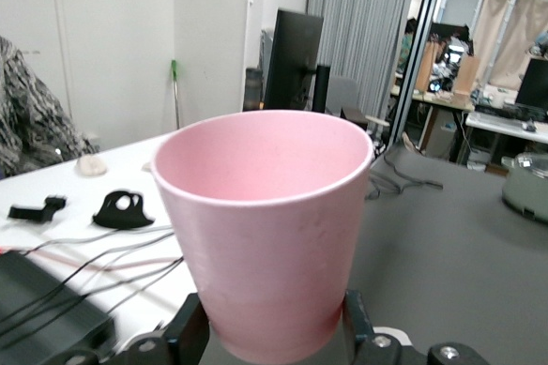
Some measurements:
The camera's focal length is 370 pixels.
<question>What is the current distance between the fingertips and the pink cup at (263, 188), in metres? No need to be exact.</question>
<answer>roughly 0.06 metres</answer>
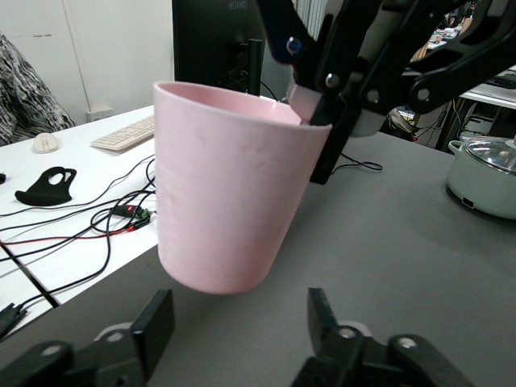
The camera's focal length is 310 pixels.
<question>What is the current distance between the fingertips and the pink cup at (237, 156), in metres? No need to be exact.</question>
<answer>roughly 0.09 metres</answer>
